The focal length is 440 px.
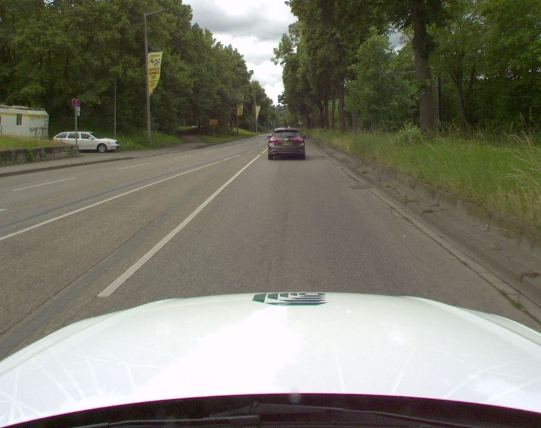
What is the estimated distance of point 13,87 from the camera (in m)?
32.4

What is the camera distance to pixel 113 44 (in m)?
41.4

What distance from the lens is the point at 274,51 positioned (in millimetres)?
38150

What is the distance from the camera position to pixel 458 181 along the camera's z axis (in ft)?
22.3

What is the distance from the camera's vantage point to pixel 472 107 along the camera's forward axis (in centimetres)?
4435

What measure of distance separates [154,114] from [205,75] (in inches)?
448

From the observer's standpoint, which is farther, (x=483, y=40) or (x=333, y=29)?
(x=483, y=40)

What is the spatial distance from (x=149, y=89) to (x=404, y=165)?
29.8m

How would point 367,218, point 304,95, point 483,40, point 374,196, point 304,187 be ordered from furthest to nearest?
point 304,95
point 483,40
point 304,187
point 374,196
point 367,218

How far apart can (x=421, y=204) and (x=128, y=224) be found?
16.2ft

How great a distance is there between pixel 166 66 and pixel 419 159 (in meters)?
32.7

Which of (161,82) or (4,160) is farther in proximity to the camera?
(161,82)

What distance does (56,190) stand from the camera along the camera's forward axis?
468 inches

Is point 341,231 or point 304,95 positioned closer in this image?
point 341,231

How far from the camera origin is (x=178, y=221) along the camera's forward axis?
301 inches

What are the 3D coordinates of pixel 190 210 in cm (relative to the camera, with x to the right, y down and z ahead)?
(-149, -9, 853)

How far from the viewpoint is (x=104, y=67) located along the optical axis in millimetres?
40701

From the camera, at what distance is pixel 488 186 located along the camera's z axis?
247 inches

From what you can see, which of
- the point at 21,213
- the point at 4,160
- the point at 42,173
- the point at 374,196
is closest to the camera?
the point at 21,213

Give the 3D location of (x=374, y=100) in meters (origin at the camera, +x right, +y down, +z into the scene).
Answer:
(5.37, -5.69, 21.93)

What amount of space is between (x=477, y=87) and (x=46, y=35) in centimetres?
4286

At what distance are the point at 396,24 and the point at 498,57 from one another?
20.9 meters

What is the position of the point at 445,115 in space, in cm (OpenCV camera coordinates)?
(2045, -1127, 4990)
